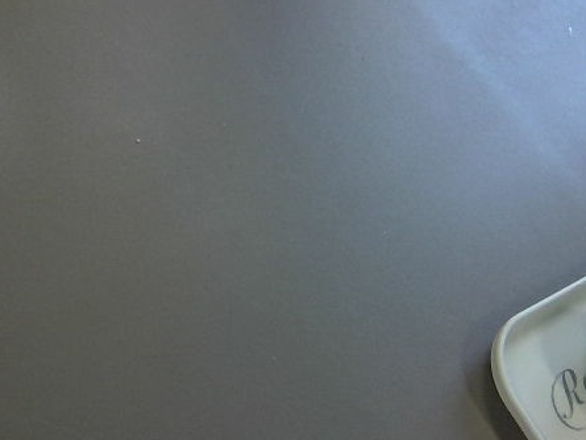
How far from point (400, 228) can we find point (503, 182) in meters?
0.088

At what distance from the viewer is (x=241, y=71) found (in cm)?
36.5

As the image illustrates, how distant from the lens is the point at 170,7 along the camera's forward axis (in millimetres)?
375

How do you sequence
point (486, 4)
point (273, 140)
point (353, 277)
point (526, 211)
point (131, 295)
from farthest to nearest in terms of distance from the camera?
point (486, 4) → point (526, 211) → point (273, 140) → point (353, 277) → point (131, 295)

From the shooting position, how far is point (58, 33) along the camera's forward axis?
334 millimetres

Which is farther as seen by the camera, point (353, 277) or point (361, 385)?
point (353, 277)

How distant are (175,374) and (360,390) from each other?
0.086 m

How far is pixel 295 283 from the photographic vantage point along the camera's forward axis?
301mm

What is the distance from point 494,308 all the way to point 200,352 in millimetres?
163

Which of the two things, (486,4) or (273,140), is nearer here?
(273,140)

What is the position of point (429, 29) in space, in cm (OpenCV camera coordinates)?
(9.6, -13.4, 44.8)

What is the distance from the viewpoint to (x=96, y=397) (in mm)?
241

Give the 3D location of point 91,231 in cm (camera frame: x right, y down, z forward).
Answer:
(-9.4, 0.5, 27.9)

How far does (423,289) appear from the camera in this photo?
325mm

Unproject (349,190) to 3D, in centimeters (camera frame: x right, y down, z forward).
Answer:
(3.1, -1.6, 34.4)

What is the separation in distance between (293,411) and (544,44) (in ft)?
1.186

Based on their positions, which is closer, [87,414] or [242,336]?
[87,414]

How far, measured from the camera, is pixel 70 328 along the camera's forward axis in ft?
0.826

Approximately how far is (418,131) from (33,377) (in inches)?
10.38

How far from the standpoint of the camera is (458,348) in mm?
313

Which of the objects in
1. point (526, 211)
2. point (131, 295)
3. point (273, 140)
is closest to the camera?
point (131, 295)

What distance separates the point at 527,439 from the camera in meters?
0.298

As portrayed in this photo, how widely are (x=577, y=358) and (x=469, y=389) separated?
71mm
